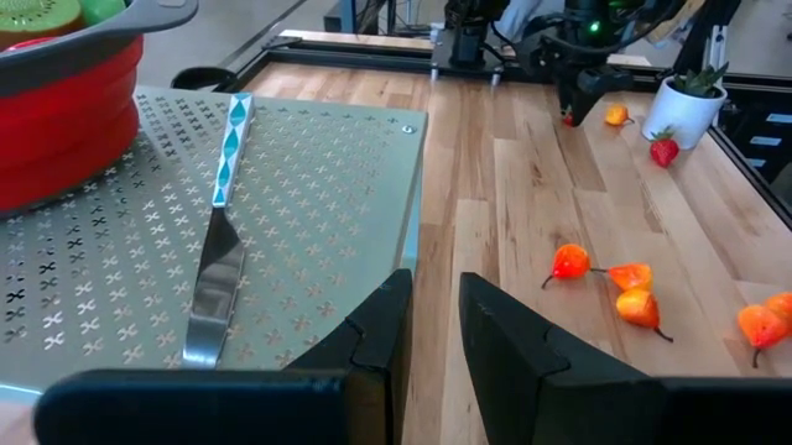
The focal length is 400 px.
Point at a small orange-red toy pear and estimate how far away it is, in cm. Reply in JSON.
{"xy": [571, 261], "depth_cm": 36.3}
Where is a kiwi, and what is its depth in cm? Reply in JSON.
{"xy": [34, 19], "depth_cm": 19.5}
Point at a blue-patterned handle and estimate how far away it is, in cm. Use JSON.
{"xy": [240, 109], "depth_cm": 26.5}
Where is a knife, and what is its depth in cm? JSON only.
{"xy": [213, 297], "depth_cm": 16.6}
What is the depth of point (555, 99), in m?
0.660
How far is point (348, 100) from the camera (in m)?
0.646
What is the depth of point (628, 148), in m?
0.552
